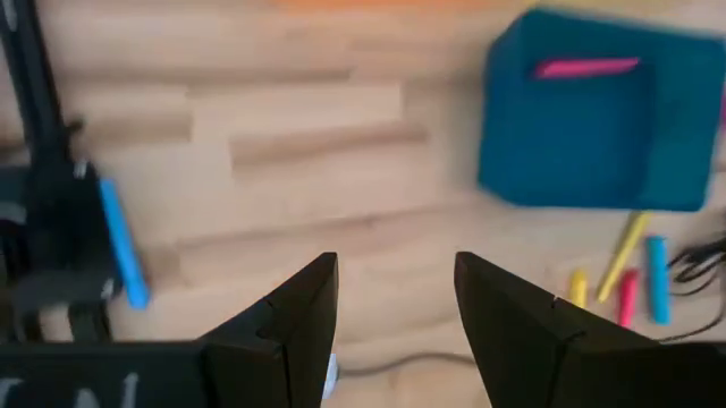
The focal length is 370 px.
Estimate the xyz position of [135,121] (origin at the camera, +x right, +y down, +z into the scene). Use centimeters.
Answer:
(-20.7, -7.7, 32.6)

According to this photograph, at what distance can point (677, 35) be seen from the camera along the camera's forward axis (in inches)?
15.02

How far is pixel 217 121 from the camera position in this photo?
1.124 feet

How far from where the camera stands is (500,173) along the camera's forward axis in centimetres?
36.9

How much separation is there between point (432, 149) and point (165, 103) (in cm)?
26.5

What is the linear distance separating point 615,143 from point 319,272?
0.498m

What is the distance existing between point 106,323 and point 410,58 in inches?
15.40

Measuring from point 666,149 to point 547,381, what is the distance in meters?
0.505

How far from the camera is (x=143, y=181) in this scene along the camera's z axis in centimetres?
33.5

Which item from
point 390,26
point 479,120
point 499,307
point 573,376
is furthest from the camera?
point 479,120

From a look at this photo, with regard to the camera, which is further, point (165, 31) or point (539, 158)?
point (539, 158)

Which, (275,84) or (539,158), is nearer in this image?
(275,84)

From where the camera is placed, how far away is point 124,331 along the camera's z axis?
35.0 centimetres

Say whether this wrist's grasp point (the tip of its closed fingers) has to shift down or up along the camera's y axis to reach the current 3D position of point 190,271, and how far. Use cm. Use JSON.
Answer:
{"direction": "down", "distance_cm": 4.3}

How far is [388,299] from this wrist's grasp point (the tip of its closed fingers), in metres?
0.314

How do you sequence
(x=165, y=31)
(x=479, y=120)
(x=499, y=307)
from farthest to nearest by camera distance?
1. (x=479, y=120)
2. (x=165, y=31)
3. (x=499, y=307)

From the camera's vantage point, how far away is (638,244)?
48.9 cm

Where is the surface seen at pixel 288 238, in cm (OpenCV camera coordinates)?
(-7.9, 3.2, 37.5)

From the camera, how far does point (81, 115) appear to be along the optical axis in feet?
1.036

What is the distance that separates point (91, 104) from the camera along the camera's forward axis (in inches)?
12.46

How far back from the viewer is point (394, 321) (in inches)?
16.41

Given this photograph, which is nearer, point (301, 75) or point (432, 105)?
point (301, 75)

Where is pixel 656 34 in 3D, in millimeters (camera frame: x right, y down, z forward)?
(300, -179, 376)

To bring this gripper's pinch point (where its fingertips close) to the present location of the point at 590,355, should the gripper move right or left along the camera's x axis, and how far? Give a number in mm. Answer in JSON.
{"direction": "right", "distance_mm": 23}

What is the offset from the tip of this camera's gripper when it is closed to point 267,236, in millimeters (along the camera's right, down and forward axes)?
(-110, 10, 259)

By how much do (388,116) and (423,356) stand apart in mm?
279

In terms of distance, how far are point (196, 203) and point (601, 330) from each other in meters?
0.352
